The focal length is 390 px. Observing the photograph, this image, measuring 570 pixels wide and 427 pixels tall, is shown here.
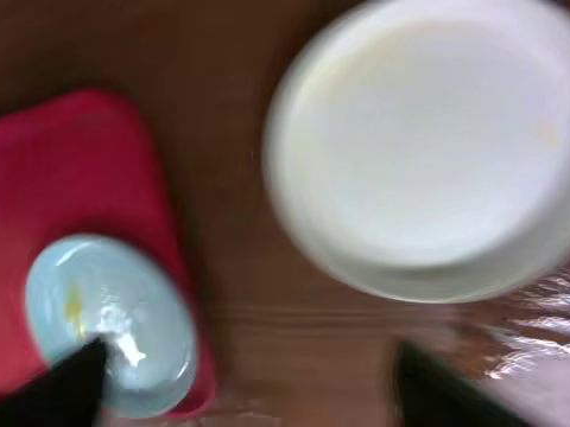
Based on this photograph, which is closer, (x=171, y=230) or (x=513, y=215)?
(x=513, y=215)

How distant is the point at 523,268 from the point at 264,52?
0.22 meters

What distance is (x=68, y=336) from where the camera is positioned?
0.38 metres

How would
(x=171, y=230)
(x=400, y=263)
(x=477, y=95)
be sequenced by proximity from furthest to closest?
1. (x=171, y=230)
2. (x=400, y=263)
3. (x=477, y=95)

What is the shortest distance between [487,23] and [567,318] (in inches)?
7.72

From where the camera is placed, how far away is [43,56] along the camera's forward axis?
0.31m

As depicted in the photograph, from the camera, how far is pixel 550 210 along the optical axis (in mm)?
240

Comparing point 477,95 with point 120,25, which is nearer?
point 477,95

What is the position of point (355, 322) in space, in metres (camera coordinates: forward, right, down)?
(0.307, 0.054, 0.085)

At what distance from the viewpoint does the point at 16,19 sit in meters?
0.31

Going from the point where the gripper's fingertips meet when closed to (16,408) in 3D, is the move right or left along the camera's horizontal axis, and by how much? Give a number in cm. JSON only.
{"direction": "left", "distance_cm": 3.3}

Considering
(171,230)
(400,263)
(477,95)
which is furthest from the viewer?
(171,230)

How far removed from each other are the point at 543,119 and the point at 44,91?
1.216 ft

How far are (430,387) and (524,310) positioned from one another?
24.8 centimetres

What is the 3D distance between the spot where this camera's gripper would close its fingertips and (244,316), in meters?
0.24

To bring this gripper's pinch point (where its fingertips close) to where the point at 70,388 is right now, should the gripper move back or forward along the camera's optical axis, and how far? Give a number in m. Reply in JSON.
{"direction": "back", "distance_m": 0.029}

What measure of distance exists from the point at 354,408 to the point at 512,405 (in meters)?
0.12

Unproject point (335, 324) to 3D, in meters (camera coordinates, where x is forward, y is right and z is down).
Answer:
(0.312, 0.039, 0.088)

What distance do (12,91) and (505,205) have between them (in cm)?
40.5

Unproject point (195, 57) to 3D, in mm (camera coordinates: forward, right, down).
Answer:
(280, -67, -116)

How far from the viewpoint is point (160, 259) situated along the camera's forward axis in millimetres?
331

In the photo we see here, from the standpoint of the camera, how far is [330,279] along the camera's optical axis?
302 millimetres

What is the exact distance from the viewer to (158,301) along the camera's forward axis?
33.8 cm

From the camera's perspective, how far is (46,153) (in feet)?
1.09

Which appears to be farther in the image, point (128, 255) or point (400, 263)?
point (128, 255)

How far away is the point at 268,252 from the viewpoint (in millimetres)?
309

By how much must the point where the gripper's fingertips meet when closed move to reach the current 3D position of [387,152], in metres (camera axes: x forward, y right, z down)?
(0.165, 0.076, -0.075)
